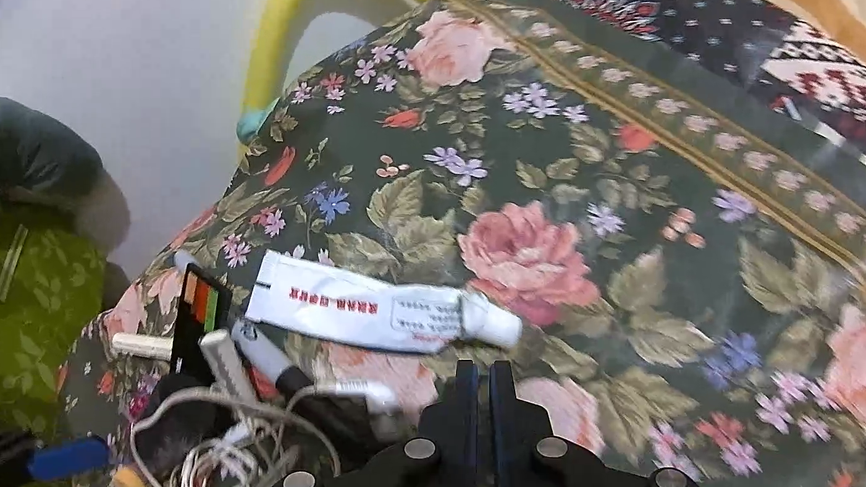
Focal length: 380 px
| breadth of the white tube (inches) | 1.0 |
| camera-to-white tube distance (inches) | 5.4 |
